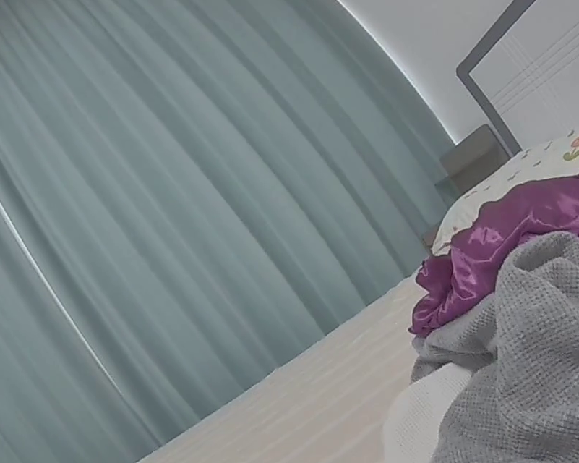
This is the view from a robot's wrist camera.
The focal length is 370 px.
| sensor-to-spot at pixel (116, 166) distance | 143 cm. |
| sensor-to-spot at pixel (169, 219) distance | 140 cm. |
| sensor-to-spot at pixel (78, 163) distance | 143 cm. |
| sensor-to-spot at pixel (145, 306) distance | 133 cm. |
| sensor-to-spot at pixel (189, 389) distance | 128 cm. |
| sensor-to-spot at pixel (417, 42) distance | 139 cm. |
